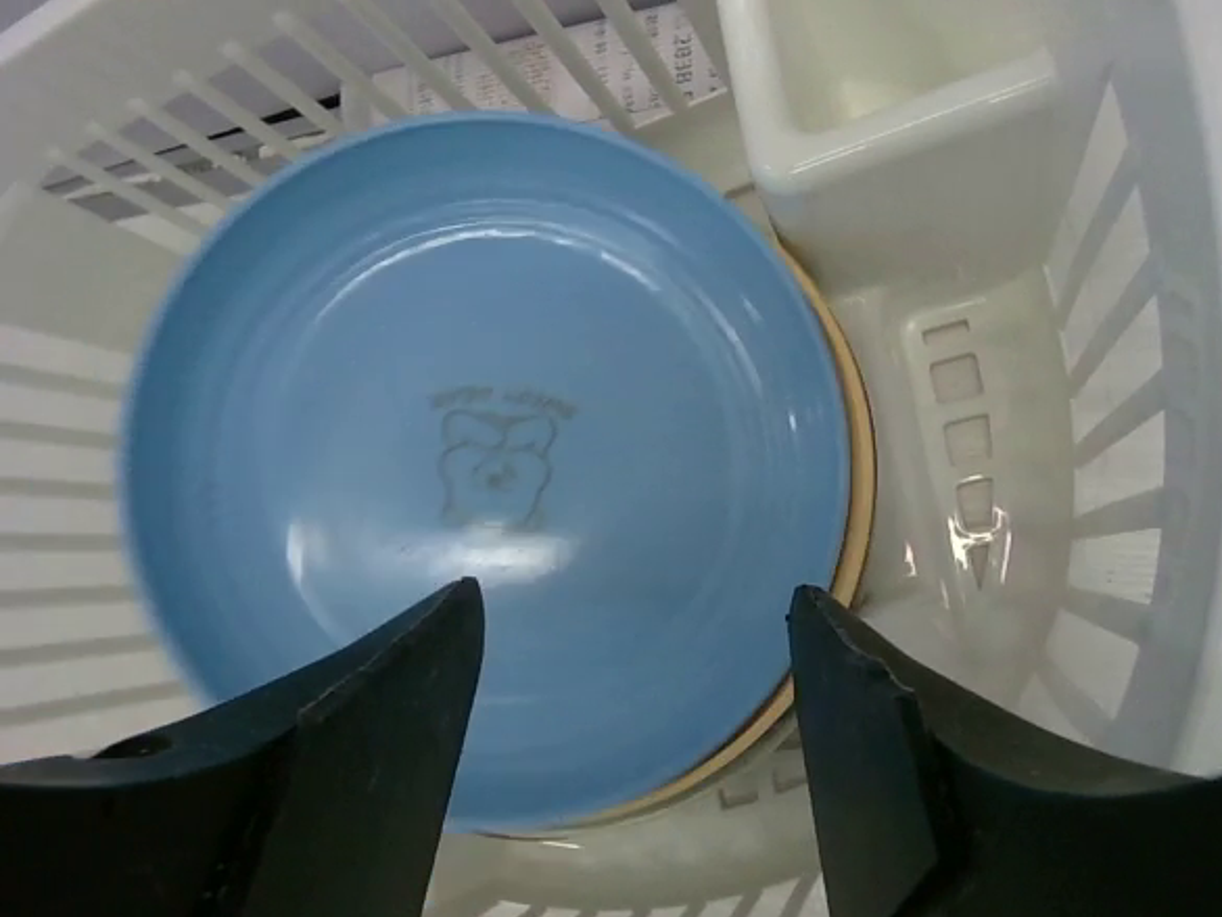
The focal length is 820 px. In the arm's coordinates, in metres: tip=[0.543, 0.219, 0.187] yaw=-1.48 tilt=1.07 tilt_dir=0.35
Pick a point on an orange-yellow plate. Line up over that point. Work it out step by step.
Orange-yellow plate: at (855, 502)
Going straight down, the gripper lands at: (767, 607)
Gap right in the image ≈ 0.024 m
Gap up in the image ≈ 0.028 m
Image right, in the arm's axes = (cos(yaw), sin(yaw)) = (cos(-1.48), sin(-1.48)) = (0.091, -0.996)
Image up, in the arm's axes = (-sin(yaw), cos(yaw)) = (0.996, 0.091)
Move = gap right · image right + gap up · image up = 0.024 · (0.091, -0.996) + 0.028 · (0.996, 0.091) = (0.030, -0.021) m
New position = tip + move = (0.543, 0.219) + (0.030, -0.021) = (0.573, 0.198) m
Distance to move = √(0.030² + (-0.021)²) = 0.037 m
Lined up before moving (within 0.02 m)? 0.037 ≥ 0.02, so no
